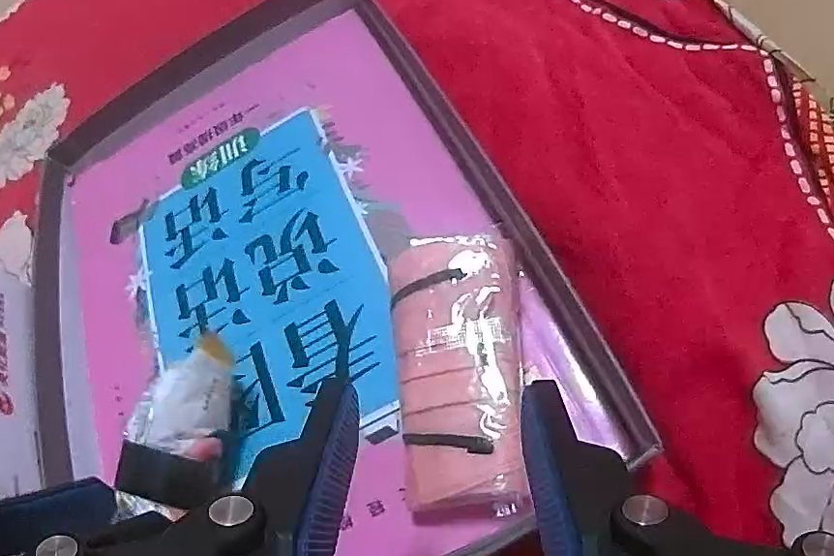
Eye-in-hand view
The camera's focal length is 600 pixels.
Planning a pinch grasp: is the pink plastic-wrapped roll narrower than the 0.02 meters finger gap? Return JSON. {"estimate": false}
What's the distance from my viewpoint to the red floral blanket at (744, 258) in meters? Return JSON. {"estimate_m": 0.196}
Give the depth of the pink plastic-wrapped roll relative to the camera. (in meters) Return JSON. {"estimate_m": 0.205}
